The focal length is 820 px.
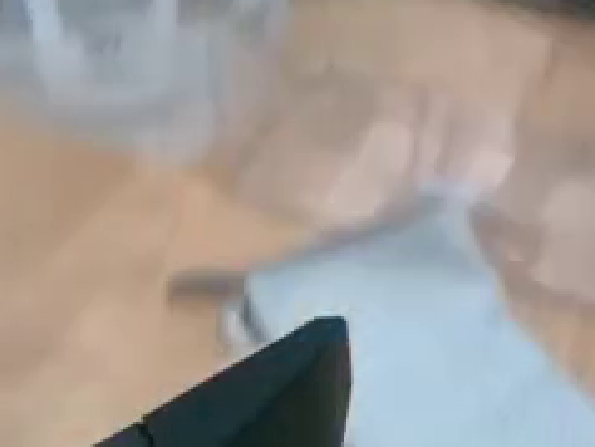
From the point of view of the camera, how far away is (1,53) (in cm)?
45.2

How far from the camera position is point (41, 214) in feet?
1.354

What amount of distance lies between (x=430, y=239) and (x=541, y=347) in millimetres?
68

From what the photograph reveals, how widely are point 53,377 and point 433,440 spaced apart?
5.79 inches

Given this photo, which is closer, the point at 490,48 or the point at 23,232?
the point at 23,232

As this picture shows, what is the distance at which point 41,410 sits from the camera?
33.0cm

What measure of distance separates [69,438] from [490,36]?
1.352 feet

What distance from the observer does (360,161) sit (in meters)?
0.459

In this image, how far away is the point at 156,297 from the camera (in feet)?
1.228

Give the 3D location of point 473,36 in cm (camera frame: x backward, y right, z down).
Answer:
(-59.0, 12.9, -13.9)

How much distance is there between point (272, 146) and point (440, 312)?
0.165m

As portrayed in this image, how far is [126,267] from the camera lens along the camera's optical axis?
38.9cm

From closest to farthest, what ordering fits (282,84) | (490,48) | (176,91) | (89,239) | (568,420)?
(568,420)
(89,239)
(176,91)
(282,84)
(490,48)

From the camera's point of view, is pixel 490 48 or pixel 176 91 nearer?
pixel 176 91

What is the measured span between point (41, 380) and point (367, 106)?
0.250 metres

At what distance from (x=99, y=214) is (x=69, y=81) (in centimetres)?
8.2

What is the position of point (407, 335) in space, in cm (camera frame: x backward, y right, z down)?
(-33.2, 4.5, 4.5)

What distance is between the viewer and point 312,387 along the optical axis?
94mm

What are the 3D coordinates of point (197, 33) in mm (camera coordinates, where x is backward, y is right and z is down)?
(-414, -46, -92)

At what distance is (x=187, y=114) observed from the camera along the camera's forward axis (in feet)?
1.476

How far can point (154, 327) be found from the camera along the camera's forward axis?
14.24 inches

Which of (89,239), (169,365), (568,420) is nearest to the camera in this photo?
(568,420)

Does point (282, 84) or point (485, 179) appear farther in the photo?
point (282, 84)
